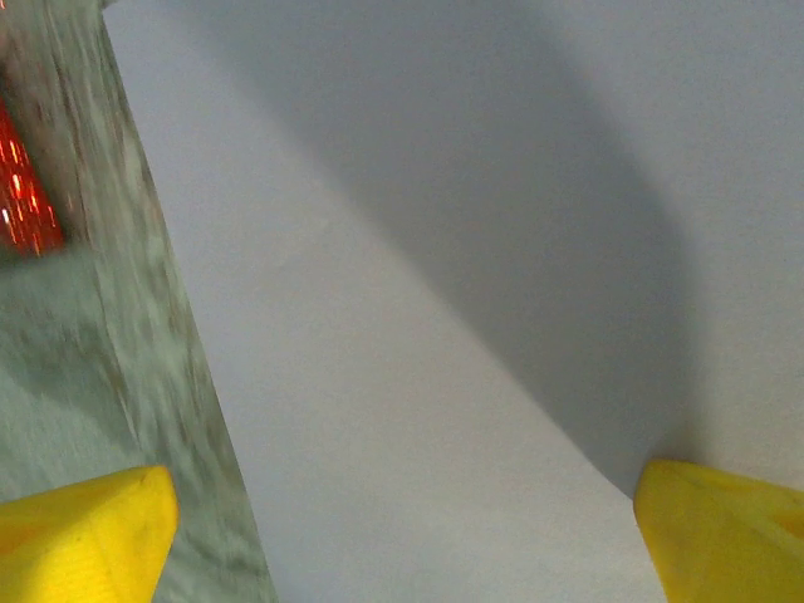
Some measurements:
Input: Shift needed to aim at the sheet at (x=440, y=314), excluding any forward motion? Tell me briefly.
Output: Just 0.7 cm to the right and 2.5 cm up.
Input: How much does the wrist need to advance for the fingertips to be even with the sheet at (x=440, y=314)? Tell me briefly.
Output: Approximately 2.5 cm.
